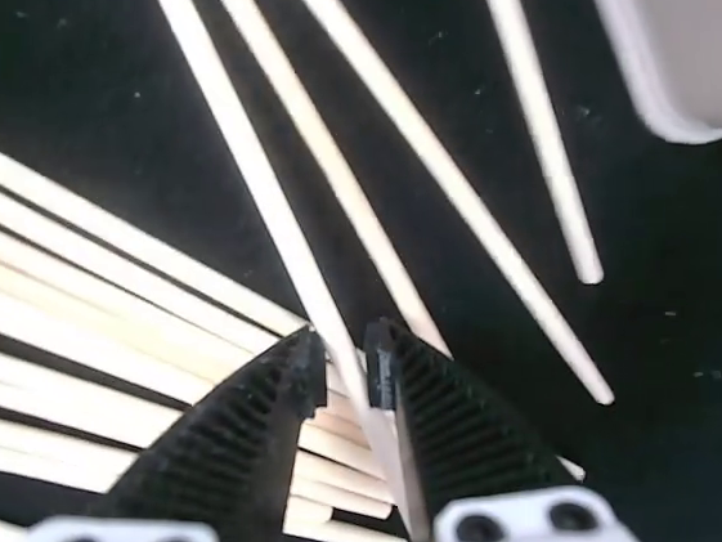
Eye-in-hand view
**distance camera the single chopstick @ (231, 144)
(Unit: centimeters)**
13.2 cm

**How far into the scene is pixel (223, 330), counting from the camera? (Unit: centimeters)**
14.5 cm

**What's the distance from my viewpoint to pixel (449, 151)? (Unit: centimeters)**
13.8 cm

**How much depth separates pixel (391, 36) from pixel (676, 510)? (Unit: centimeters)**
5.0 cm

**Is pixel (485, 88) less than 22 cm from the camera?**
yes

